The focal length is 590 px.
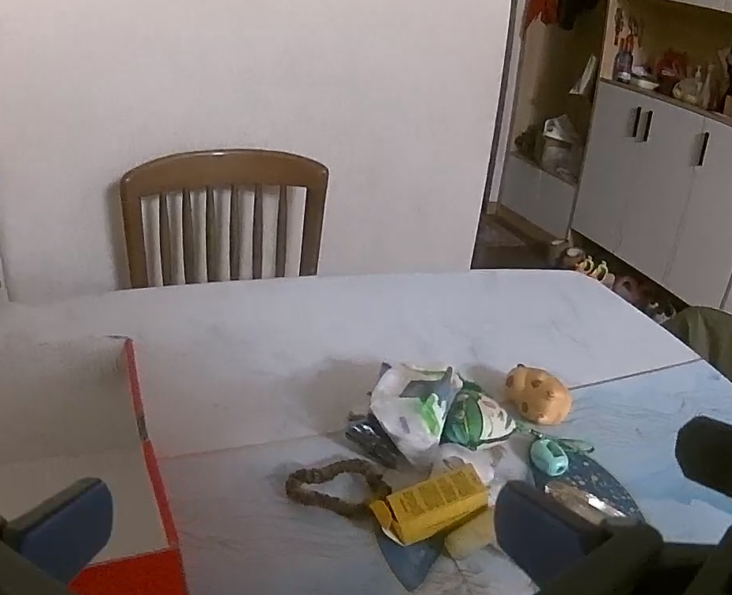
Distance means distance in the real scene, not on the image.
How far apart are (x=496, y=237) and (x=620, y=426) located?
8.586 ft

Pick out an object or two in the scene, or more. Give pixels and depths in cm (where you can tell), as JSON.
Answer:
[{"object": "brown beaded bracelet", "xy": [334, 483]}, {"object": "orange toy", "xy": [538, 394], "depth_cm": 53.8}, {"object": "wooden chair", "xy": [225, 219], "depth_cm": 130.3}, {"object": "teal trinket", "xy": [550, 457], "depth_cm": 48.7}, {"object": "open red cardboard box", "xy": [154, 481], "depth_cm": 30.2}, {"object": "yellow box", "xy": [429, 505], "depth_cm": 40.0}]

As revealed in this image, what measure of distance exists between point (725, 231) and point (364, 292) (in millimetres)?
1961

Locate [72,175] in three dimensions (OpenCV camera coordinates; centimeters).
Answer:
(-64.1, -28.3, 117.5)

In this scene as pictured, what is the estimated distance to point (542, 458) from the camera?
1.614ft

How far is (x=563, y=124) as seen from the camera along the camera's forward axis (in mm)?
2965

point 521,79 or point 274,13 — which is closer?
point 274,13

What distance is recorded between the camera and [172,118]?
1214 mm

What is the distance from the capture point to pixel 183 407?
20.33 inches

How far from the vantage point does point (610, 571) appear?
0.077 m

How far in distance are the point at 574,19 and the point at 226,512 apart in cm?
329.6

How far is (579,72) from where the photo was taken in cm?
283.7

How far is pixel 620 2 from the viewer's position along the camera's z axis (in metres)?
2.410

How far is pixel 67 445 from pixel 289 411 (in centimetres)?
20.3

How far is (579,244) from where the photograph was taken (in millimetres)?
2917

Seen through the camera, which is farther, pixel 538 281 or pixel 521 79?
pixel 521 79

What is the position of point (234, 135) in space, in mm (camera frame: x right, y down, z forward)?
(-293, -374, 1293)

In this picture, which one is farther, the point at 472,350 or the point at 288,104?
the point at 288,104
